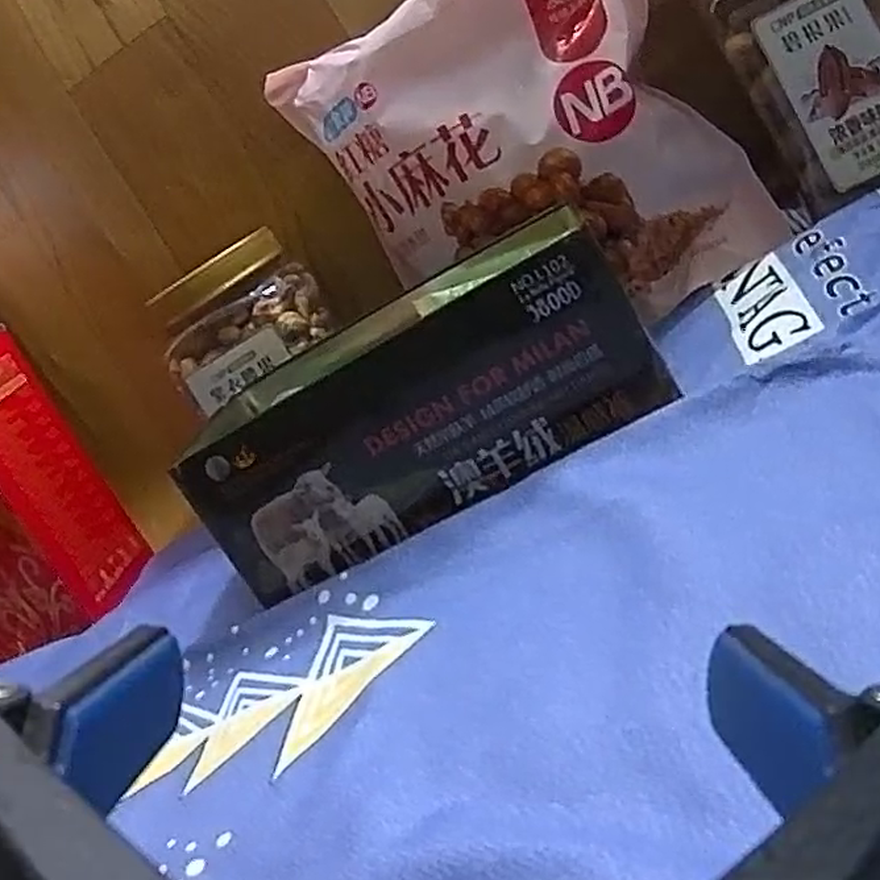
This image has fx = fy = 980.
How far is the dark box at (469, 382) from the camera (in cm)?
41.4
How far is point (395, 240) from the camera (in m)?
0.56
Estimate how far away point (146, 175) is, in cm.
62.0
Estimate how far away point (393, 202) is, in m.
0.55
